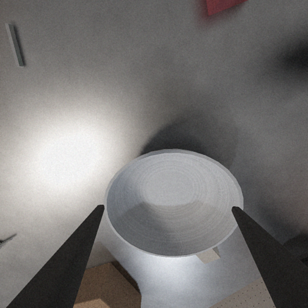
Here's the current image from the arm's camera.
1. Which way, and how far, should the hand shift sideways to be centered on the box located at (106, 290)? Tell me briefly.
83 millimeters left or so.
2. Tell me how much farther the gripper must advance to line up with the box located at (106, 290). Tell me briefly.
Estimated 42 millimeters.
3. State the up/down offset of the box located at (106, 290) from the gripper's pointing line in the tool frame. Tell me briefly.
Should be 202 millimeters down.
